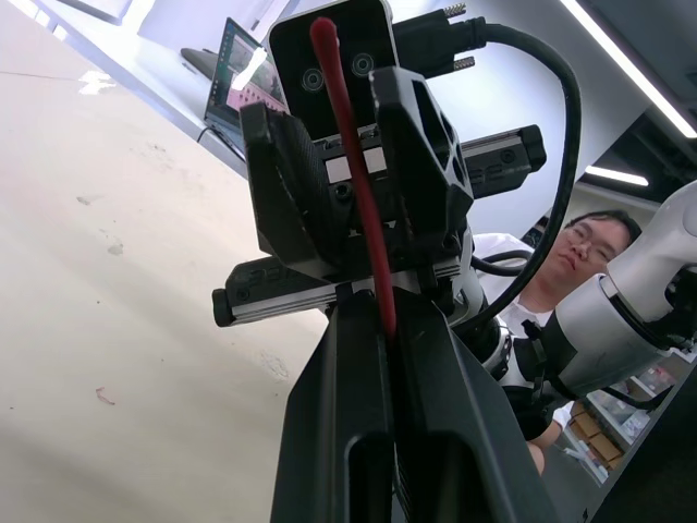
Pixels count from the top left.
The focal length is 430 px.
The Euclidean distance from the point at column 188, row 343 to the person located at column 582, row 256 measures 83.3 cm.
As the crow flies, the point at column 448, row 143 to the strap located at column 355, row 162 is 2.0 cm.
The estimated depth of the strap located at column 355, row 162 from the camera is 7.4 cm.
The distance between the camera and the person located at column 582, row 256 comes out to 85.6 cm.
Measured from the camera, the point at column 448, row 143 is 8.1 cm away.
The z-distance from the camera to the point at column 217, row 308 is 13.8 cm.
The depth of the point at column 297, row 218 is 7.8 cm.
